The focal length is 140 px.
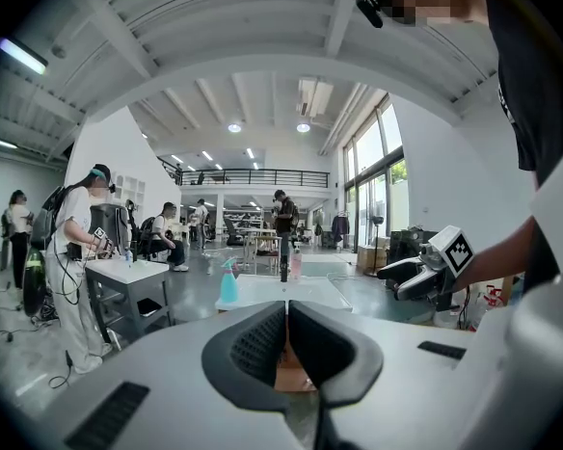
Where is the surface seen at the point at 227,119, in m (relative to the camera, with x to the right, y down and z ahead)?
(-2.827, -5.588, 6.538)

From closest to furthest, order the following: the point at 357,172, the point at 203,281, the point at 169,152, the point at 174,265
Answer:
the point at 203,281
the point at 174,265
the point at 357,172
the point at 169,152

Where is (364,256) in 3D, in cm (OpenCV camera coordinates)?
(184.0, 69.5, 289.5)

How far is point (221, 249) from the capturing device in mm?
4953

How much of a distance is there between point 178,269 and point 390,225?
496.0 cm

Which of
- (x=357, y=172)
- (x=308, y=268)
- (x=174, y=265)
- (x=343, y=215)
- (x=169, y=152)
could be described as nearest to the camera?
(x=174, y=265)

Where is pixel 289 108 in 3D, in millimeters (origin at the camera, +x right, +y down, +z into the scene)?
(321, -5156, 5485)

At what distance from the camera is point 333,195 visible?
22.162ft

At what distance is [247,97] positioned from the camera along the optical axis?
5.141 m

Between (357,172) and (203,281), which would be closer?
(203,281)

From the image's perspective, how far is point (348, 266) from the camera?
3.256 m

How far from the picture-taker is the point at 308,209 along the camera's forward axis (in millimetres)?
7599

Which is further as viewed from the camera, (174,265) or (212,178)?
(212,178)

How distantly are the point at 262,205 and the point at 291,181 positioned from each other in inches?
77.56

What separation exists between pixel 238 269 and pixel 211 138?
7.613 m

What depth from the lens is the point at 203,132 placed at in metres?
6.863

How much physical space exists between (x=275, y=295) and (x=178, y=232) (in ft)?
18.408

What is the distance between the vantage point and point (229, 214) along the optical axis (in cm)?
745.4

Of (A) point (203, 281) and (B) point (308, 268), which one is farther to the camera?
(B) point (308, 268)

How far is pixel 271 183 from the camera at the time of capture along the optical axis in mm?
7277

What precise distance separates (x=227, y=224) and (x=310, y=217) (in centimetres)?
513.6

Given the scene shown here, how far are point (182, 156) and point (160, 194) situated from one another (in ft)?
18.217

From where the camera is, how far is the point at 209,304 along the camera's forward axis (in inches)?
55.41
